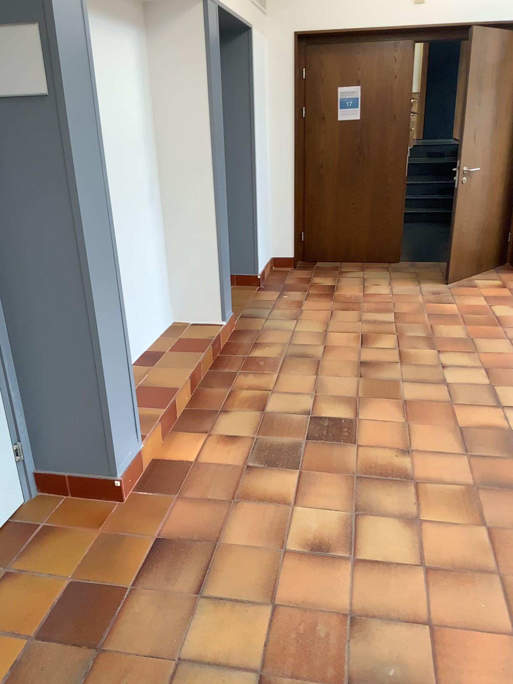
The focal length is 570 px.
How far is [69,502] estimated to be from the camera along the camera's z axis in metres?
2.38

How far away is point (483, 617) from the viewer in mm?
1793

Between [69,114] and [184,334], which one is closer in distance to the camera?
[69,114]

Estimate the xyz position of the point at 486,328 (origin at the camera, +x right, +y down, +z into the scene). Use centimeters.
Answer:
(168, -4, 413)

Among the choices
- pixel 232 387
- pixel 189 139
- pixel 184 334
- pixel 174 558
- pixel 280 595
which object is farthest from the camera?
pixel 184 334

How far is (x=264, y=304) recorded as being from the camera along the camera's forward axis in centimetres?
481

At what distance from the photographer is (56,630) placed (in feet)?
5.86

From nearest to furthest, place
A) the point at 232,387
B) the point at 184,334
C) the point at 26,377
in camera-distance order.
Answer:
the point at 26,377, the point at 232,387, the point at 184,334

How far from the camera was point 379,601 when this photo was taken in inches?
73.3

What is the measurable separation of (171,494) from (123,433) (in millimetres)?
332

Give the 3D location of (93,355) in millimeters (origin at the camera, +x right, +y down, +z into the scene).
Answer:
(-624, 80, 2195)

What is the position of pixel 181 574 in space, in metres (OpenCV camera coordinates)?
(-0.26, 0.84, 1.99)

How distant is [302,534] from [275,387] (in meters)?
1.27

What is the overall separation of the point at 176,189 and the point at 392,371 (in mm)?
1833

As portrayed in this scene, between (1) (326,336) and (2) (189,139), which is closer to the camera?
(2) (189,139)

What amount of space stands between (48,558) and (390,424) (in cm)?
171

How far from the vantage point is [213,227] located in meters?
3.93

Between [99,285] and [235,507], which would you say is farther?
[235,507]

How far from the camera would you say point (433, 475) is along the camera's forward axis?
2492 mm

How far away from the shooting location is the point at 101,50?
294cm

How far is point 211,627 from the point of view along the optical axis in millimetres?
1785

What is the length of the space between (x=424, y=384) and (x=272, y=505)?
1.41 m

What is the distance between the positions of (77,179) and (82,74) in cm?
35
